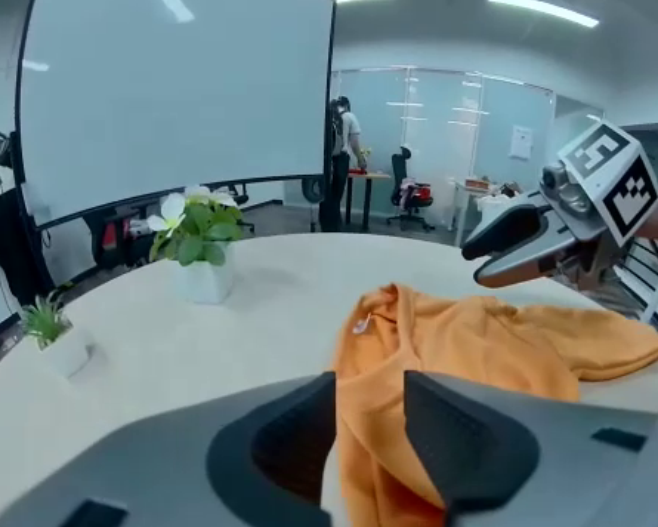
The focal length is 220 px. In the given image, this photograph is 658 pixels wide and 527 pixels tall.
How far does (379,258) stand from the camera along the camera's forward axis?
1.392 feet

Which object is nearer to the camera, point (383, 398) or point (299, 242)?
point (383, 398)

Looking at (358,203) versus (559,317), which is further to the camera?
(358,203)

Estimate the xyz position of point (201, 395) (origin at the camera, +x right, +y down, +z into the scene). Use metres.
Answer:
(-0.116, 0.116, 0.173)

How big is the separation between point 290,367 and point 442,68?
3.896 m

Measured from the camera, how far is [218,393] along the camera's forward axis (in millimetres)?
178

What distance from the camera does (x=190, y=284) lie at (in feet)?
0.899

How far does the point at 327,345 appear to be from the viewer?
229mm

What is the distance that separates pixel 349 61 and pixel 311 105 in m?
3.109

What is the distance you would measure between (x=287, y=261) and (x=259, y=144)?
2.170 ft

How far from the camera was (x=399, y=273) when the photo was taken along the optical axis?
0.369 m

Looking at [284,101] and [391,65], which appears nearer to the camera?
[284,101]

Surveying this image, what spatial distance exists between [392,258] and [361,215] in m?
3.058

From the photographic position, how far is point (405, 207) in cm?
291.4

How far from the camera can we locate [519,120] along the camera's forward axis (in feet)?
6.897

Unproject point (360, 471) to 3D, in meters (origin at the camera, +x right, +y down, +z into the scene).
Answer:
(0.015, 0.137, 0.114)

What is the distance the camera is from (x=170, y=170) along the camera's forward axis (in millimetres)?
682

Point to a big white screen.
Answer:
(175,91)
